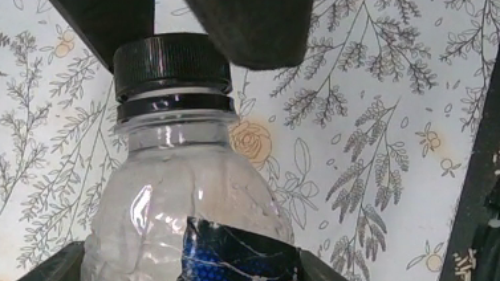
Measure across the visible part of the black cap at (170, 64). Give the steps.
Real size ≈ 1.2 cm
Endpoints: (168, 33), (173, 85)
Apparent size = √((173 − 168)² + (85 − 33)²) = 52 px
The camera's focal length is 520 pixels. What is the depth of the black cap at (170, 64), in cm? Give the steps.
Distance = focal length × real size ÷ apparent size = 520 × 1.2 ÷ 52 = 12.0 cm
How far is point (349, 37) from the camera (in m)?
0.29
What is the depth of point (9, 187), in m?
0.31
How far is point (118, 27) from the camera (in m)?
0.15
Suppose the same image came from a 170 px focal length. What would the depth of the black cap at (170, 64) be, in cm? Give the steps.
Distance = focal length × real size ÷ apparent size = 170 × 1.2 ÷ 52 = 3.9 cm
